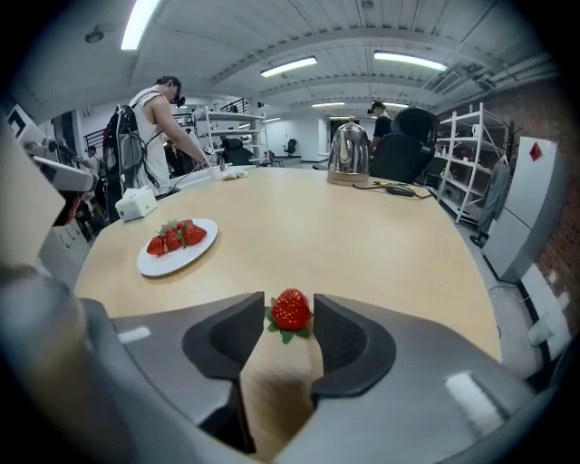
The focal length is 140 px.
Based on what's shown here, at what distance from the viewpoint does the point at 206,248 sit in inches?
7.04

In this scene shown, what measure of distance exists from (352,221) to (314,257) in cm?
11.9

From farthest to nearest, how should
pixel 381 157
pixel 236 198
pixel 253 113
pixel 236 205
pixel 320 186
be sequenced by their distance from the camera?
pixel 253 113
pixel 381 157
pixel 320 186
pixel 236 198
pixel 236 205

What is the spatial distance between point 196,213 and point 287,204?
238 mm

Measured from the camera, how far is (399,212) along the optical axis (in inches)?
10.33

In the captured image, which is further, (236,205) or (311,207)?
(236,205)

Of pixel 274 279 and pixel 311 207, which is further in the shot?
pixel 311 207

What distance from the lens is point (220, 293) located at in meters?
0.129

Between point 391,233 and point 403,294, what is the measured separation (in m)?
0.120

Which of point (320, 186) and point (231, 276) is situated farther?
point (320, 186)

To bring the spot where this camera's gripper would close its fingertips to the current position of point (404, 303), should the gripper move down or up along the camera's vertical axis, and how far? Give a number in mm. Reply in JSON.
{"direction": "down", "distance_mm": 23}

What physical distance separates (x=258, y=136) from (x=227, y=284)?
460.5 centimetres

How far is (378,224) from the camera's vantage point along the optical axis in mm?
225

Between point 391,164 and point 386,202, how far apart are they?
1.297 ft

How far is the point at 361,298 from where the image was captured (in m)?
0.116

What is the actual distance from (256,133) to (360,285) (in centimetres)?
464.2

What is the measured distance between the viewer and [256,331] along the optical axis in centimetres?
8.5

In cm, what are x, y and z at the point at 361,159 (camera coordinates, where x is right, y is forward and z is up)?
(22.8, 38.8, 21.7)

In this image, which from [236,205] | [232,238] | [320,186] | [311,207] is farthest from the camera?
[320,186]

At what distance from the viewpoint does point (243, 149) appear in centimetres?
200.9

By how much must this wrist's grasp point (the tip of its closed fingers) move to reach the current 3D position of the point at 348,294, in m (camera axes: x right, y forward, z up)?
(0.064, 0.016, -0.014)

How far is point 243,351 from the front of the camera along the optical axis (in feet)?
0.221

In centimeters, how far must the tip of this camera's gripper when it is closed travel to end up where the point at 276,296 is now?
2.5

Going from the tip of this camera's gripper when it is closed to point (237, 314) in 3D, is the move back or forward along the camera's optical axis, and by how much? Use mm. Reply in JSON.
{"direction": "back", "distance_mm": 39}

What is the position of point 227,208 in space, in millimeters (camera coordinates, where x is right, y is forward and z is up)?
(-154, 317, 44)

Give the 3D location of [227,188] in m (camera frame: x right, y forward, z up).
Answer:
(-0.250, 0.499, 0.153)

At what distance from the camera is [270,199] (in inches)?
13.77
